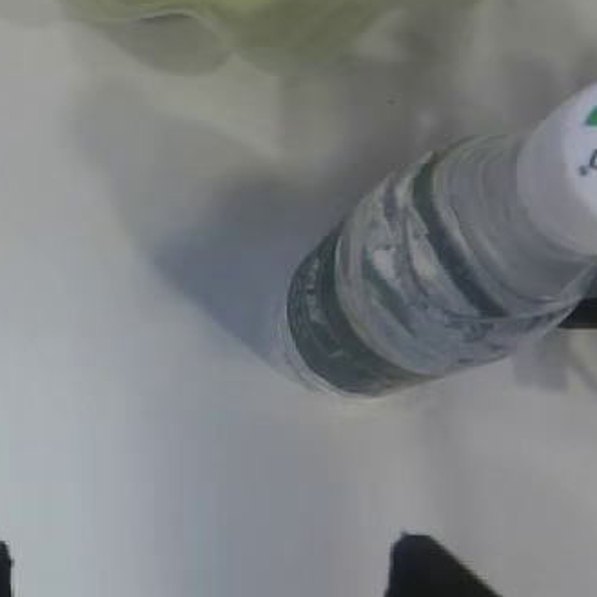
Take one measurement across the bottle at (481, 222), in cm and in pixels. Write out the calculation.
Actual size: about 5.3 cm
Edges: (444, 149), (538, 335)
Size in pixels = sqrt((538 - 444)^2 + (335 - 149)^2) = 208 px
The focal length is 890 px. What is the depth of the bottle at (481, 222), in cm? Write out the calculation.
Depth = focal length * actual size / size in pixels = 890 * 5.3 / 208 = 22.7 cm
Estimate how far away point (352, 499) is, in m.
0.338
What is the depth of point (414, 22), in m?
0.374
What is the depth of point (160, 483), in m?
0.328
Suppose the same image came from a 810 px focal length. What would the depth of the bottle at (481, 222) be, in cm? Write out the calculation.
Depth = focal length * actual size / size in pixels = 810 * 5.3 / 208 = 20.6 cm
